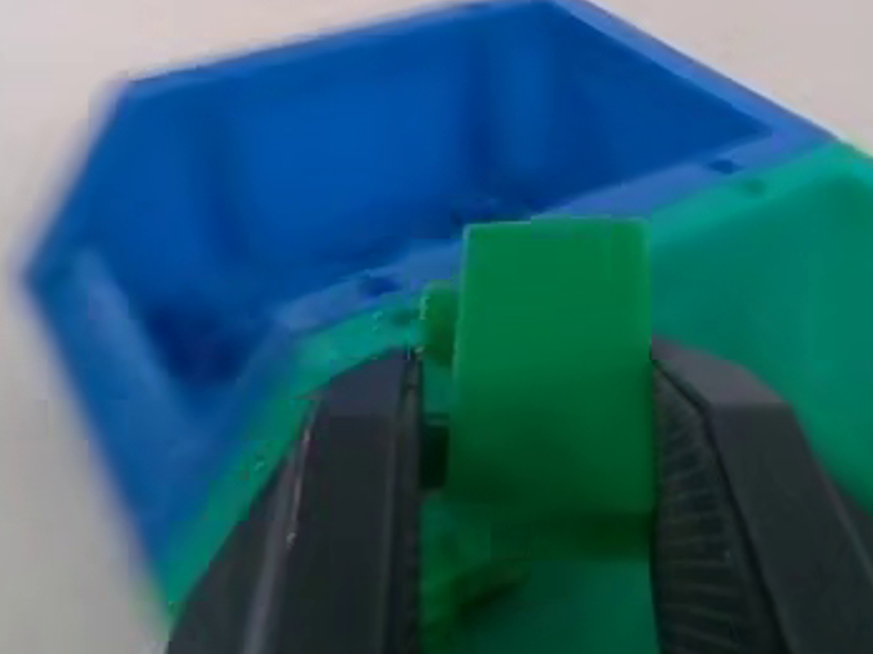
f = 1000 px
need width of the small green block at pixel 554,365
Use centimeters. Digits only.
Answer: 1.8
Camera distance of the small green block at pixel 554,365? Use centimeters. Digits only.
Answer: 9.0
